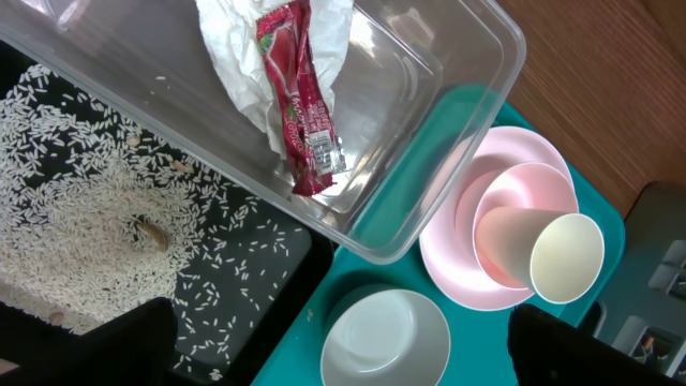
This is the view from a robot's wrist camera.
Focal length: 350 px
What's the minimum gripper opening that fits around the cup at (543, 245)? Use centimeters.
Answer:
6.6 cm
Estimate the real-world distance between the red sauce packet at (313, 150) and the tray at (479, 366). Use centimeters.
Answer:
31.0 cm
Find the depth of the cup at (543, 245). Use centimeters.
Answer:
27.5 cm
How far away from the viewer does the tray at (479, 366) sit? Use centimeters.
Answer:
38.8 cm
